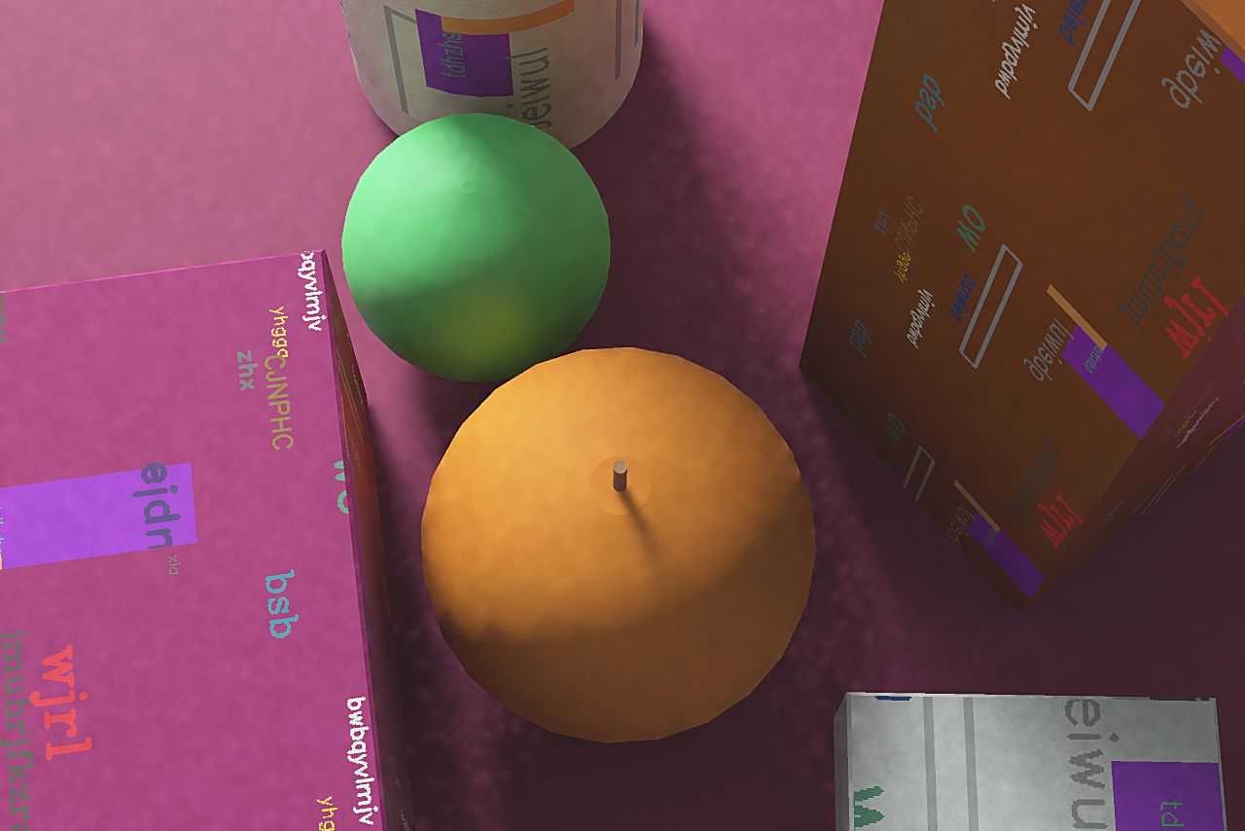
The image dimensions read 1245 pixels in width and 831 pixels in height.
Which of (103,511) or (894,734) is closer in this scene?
(103,511)

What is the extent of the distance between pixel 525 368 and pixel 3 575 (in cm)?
11.9

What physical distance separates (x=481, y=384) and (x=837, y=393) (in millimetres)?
78

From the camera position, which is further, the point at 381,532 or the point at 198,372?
the point at 381,532

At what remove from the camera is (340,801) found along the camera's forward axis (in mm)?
356

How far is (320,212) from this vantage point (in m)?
0.48

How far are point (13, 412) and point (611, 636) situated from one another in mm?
116

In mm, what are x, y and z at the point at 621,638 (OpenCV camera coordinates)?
(0, 40, 380)

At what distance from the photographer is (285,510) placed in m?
0.37

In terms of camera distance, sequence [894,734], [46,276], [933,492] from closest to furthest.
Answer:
[894,734] → [933,492] → [46,276]

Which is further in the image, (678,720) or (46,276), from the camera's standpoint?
(46,276)

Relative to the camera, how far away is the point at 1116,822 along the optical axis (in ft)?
1.33

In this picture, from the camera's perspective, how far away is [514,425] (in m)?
0.39

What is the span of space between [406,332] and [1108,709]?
0.523 ft

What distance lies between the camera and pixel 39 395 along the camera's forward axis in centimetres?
38.1

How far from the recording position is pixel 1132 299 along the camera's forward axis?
1.043 ft

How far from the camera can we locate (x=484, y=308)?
0.42 meters

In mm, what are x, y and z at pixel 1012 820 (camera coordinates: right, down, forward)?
(75, 78, 405)

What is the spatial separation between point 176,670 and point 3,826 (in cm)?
3.8

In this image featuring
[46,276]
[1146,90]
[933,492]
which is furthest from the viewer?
[46,276]

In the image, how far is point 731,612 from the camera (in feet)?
1.26

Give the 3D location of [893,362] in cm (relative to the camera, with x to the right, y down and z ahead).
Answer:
(5.4, -1.1, 41.6)
